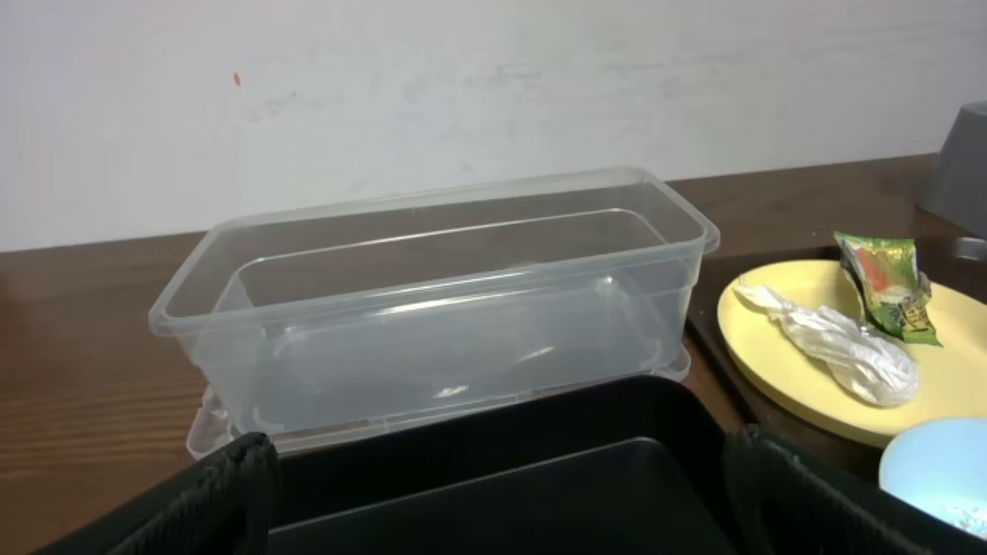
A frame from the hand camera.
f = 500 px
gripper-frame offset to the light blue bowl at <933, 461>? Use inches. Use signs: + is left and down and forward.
(-7.9, 4.1, 3.8)
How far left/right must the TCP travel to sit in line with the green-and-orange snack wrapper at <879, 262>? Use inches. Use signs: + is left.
-11.2
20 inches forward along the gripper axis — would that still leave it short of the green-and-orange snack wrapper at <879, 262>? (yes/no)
no
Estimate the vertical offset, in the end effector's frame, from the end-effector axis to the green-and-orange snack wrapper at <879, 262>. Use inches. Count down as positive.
3.1
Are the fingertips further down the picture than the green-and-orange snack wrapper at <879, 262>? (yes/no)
yes
